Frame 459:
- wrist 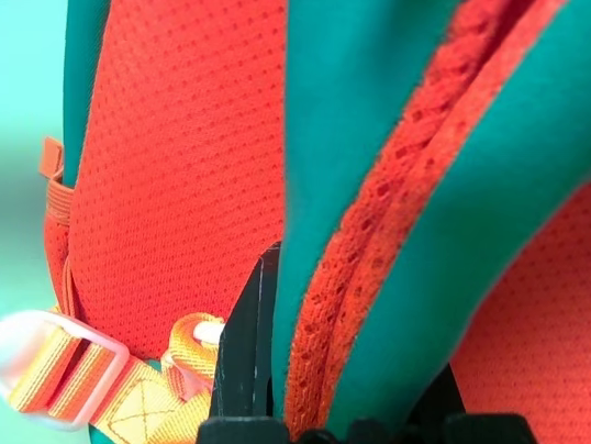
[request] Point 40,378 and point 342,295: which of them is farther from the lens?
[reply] point 40,378
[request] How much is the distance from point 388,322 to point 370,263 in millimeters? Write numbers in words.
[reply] eleven millimetres
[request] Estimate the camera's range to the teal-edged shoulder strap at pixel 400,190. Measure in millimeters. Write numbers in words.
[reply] sixty millimetres
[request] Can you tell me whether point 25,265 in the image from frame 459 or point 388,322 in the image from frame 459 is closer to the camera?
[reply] point 388,322 in the image from frame 459
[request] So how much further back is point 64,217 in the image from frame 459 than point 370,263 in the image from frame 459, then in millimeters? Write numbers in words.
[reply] seventy-six millimetres
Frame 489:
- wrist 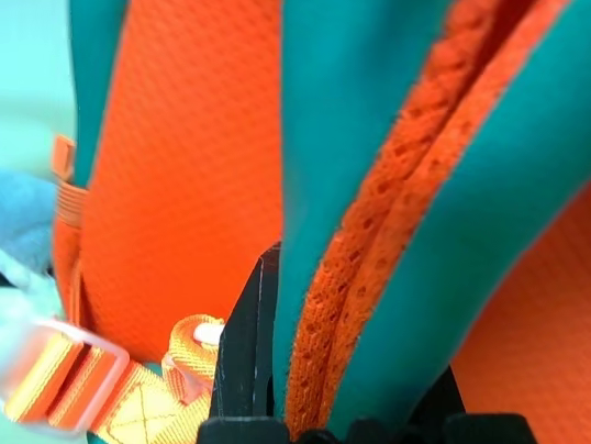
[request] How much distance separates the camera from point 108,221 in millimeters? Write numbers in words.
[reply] one hundred twenty-seven millimetres
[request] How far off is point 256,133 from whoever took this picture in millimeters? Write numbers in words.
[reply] one hundred fourteen millimetres
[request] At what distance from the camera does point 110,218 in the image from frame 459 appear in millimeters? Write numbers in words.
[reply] one hundred twenty-six millimetres
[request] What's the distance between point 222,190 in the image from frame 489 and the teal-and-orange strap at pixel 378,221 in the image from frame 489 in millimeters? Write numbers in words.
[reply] sixty-four millimetres
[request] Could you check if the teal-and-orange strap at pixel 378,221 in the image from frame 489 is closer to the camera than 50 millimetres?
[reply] no
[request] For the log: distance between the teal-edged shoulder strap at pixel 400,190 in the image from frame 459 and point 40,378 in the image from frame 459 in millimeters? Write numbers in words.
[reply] one hundred twenty millimetres
